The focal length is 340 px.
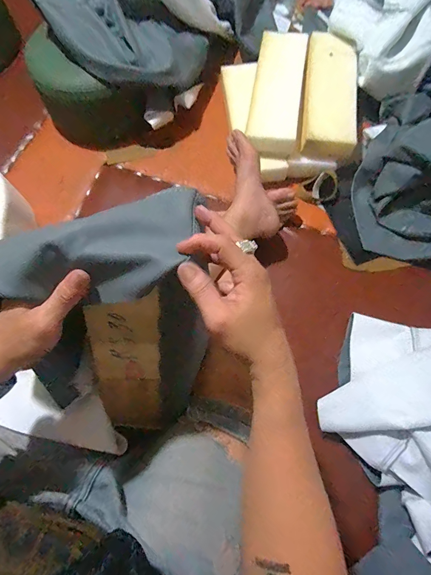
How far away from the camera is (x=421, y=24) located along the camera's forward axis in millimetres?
756

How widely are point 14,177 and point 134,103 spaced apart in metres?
0.384

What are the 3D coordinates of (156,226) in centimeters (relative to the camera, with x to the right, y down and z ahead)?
(-5.9, -6.2, 33.8)

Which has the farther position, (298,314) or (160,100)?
(160,100)

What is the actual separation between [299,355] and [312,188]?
1.349 feet

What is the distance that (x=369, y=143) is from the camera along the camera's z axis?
834 millimetres

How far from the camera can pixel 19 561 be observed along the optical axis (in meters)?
0.311

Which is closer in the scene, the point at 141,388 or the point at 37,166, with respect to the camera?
the point at 141,388

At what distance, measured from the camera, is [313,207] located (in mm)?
837

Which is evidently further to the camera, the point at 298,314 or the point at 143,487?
the point at 298,314

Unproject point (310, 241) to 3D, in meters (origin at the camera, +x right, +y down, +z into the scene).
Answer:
(0.229, -0.112, 0.817)

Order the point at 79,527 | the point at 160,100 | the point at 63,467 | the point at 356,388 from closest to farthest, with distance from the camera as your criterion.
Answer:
the point at 79,527
the point at 63,467
the point at 356,388
the point at 160,100

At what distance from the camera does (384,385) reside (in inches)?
24.74

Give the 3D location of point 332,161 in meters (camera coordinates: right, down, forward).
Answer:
(0.279, -0.300, 0.803)

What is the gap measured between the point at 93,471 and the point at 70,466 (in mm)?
30

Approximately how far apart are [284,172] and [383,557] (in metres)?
0.787

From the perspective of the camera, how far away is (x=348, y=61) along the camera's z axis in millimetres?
837

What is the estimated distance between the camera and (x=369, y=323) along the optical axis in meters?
0.718

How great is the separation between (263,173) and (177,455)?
2.173ft

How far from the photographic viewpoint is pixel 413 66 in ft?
2.567

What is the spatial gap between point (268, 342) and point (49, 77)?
0.850 metres

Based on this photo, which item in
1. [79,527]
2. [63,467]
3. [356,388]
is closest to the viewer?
[79,527]

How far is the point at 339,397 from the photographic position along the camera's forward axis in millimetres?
655
